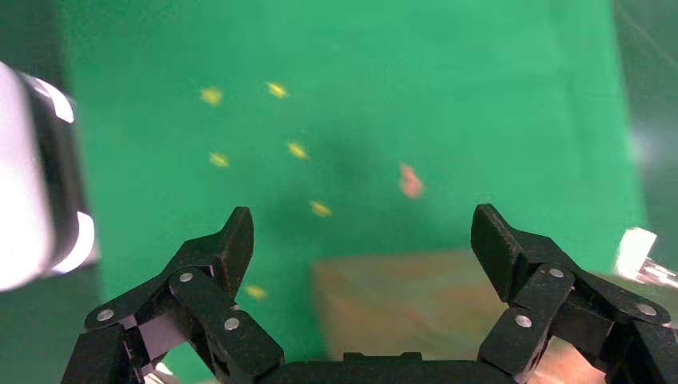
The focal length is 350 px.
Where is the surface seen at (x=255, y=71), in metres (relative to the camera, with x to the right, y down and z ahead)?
(-0.094, -0.136, 0.381)

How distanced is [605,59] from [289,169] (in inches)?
15.44

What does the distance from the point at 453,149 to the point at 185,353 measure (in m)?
0.36

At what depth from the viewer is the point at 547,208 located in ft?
1.30

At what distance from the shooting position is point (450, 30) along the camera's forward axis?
15.61 inches

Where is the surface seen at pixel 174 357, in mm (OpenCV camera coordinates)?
(-174, 169, 362)

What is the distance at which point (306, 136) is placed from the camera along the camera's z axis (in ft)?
1.25

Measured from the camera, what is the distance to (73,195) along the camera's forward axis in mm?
364

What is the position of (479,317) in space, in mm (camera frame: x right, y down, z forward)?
(153, 135, 386)

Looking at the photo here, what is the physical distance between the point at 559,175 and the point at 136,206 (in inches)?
18.52

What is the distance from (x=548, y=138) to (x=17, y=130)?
22.66 inches

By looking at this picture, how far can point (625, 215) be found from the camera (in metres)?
0.40

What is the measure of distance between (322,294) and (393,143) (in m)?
0.18

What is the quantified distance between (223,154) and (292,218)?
10.2 cm

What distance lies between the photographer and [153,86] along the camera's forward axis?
14.70 inches

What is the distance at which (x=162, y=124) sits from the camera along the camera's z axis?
1.222ft

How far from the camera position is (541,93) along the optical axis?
1.314 feet

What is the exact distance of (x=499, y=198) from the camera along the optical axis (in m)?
0.39
